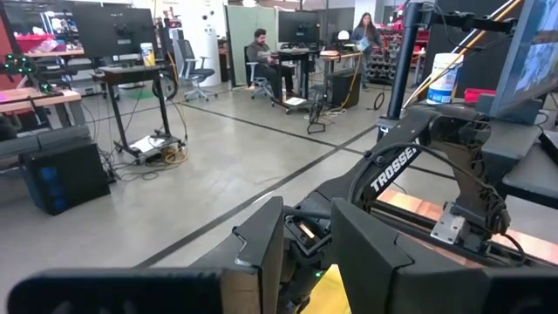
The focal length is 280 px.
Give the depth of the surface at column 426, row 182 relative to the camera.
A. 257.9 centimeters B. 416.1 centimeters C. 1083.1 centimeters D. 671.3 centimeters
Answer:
A. 257.9 centimeters
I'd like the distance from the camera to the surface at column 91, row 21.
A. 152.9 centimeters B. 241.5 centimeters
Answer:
B. 241.5 centimeters
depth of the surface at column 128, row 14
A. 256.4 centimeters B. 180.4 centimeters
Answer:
A. 256.4 centimeters
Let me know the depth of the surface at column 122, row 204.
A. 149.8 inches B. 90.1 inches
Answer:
B. 90.1 inches
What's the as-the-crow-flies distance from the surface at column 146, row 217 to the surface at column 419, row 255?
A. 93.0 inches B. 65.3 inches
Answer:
A. 93.0 inches
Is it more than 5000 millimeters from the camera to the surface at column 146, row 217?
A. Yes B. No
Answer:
B. No
